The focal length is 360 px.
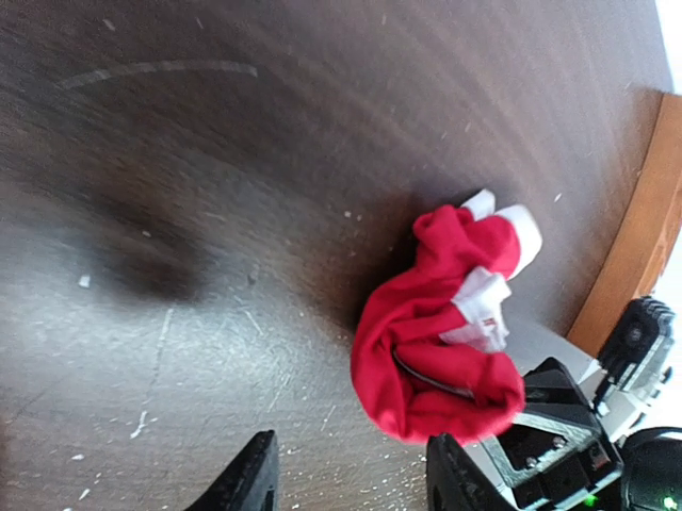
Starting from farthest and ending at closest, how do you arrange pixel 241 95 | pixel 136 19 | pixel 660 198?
pixel 660 198
pixel 241 95
pixel 136 19

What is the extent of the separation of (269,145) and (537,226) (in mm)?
179

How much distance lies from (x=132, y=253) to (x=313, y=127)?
6.6 centimetres

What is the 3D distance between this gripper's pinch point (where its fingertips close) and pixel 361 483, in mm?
174

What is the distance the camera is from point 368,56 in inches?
4.05

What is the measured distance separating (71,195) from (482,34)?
0.520ft

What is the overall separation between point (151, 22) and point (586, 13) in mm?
239

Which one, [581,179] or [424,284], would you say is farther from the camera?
[581,179]

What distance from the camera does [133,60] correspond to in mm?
69

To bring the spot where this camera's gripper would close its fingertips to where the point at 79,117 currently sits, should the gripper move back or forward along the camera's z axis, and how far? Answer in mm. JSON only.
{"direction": "back", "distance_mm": 26}

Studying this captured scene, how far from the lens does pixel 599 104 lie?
0.199 metres

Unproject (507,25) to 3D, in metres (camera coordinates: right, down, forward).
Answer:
(0.071, -0.109, 0.127)

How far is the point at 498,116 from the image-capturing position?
14.6 cm

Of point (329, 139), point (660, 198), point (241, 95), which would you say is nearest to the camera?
point (241, 95)

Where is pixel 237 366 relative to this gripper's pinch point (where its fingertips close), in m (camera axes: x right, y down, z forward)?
(-0.044, -0.014, 0.033)

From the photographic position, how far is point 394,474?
25.3cm

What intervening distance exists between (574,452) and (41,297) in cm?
26.2

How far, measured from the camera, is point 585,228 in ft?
0.850

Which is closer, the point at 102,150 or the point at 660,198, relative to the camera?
the point at 102,150

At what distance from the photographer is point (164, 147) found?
0.274ft

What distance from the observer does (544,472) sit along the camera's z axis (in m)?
0.172

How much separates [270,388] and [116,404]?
63 mm

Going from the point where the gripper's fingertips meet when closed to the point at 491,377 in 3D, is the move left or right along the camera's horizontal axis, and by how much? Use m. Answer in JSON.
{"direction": "right", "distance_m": 0.054}

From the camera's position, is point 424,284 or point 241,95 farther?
point 424,284

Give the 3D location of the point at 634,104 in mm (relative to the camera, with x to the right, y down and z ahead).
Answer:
(266, -152, 241)

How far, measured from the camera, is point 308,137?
105 millimetres

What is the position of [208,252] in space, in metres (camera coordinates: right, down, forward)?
(-0.044, -0.004, 0.103)
